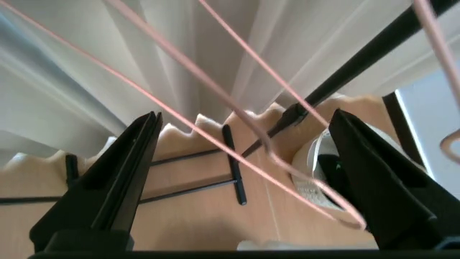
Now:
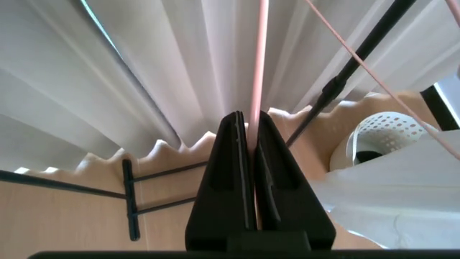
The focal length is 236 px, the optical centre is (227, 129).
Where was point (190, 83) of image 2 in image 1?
[139, 83]
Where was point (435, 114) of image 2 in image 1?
[393, 119]
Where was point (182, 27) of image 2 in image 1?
[118, 22]
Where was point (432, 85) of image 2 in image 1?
[393, 91]
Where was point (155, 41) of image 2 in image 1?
[80, 39]
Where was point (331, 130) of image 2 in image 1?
[296, 132]
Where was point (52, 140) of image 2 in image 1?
out of view
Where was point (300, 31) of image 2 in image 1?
[268, 33]
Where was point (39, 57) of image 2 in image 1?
out of view
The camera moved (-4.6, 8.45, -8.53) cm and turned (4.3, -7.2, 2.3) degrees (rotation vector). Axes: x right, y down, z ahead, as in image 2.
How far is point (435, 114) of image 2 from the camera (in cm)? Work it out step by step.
Match in image 1: (393, 119)
Lens distortion: small
With the camera's turn undone = (393, 119) rotated by (-4.3, 7.2, -2.3) degrees = (441, 129)
Shift in y = 129 - 114 = 15 px
Pixels from centre = 129 - 129 = 0 px
Depth = (focal length · move down - pixels from centre · move ahead) / shift = (236 · 8.45 - 0 · (-8.53)) / 15 = (1994.2 - 0) / 15 = 1994.2 / 15 = 132.9 cm
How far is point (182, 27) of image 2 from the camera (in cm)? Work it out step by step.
Match in image 1: (118, 22)
Lens distortion: small
With the camera's turn undone = (118, 22) rotated by (-4.3, 7.2, -2.3) degrees = (151, 51)
Shift in x = 151 - 182 = -31 px
Pixels from centre = 151 - 227 = -76 px
Depth = (focal length · move right - pixels from centre · move ahead) / shift = (236 · (-4.6) - (-76) · (-8.53)) / (-31) = (-1085.6 - 648.28) / (-31) = -1733.88 / (-31) = 55.9 cm
